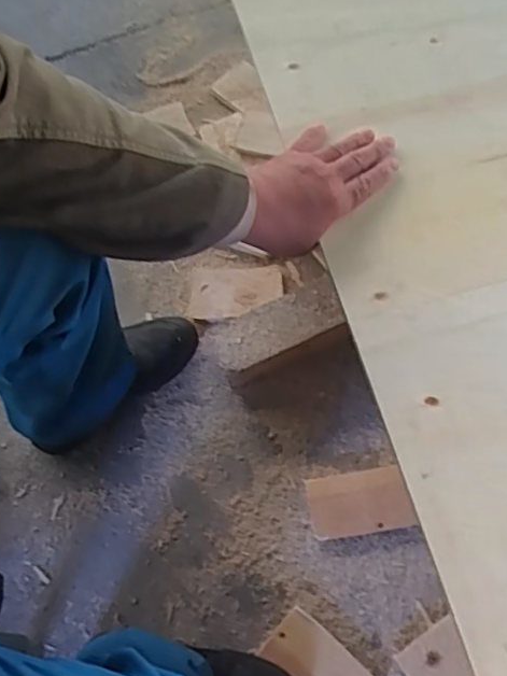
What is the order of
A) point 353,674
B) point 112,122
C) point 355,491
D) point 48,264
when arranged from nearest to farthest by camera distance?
point 112,122 < point 48,264 < point 353,674 < point 355,491

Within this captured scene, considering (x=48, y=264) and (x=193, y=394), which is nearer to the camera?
(x=48, y=264)

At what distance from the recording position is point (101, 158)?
45.0cm

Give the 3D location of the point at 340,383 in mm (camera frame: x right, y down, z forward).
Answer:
(127, 66, 909)

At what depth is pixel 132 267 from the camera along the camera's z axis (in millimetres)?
1014

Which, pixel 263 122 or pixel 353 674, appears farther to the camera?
pixel 263 122

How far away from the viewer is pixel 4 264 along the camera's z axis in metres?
0.48

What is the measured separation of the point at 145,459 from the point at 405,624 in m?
0.41

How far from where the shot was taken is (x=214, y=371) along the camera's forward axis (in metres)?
0.94

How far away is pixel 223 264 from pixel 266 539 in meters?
0.43

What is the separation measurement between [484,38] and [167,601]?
778 mm

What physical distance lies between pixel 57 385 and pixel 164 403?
10.01 inches

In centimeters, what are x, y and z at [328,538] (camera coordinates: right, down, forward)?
(10.1, 26.9, 83.4)

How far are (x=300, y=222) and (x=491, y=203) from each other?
0.19m

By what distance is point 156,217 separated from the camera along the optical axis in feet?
1.63

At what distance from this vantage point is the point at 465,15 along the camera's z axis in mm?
723

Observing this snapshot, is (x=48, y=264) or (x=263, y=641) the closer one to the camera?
(x=48, y=264)

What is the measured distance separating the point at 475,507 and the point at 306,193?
12.17 inches

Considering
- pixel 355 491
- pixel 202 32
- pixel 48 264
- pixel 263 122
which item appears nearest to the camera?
pixel 48 264

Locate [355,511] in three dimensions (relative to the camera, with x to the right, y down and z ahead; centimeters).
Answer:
(13.8, 23.5, 84.2)

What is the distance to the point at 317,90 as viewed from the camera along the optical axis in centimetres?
68.3

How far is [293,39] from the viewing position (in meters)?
0.73

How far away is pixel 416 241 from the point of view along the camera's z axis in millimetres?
592
